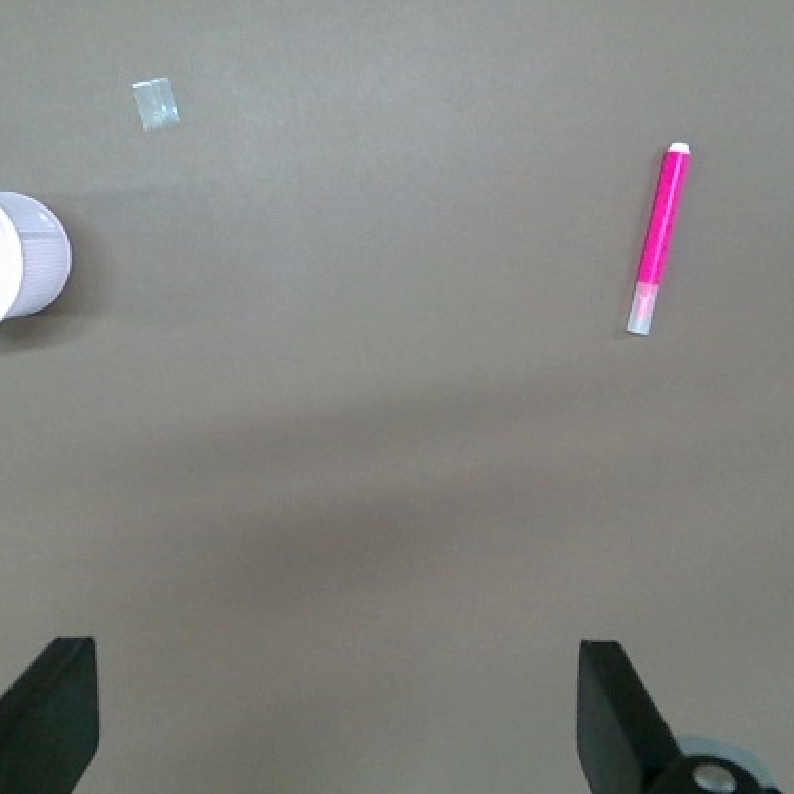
> The small scrap at x=156, y=102: how far in front of the fingers, along the direction the hand points, in m?
0.362m ahead.
> As seen by the hand camera, should the hand move up or down to line up on the small scrap at x=156, y=102?
That's a move up.
> sideways move needed to align with the small scrap at x=156, y=102, in m?
About 0.137m left, I think.
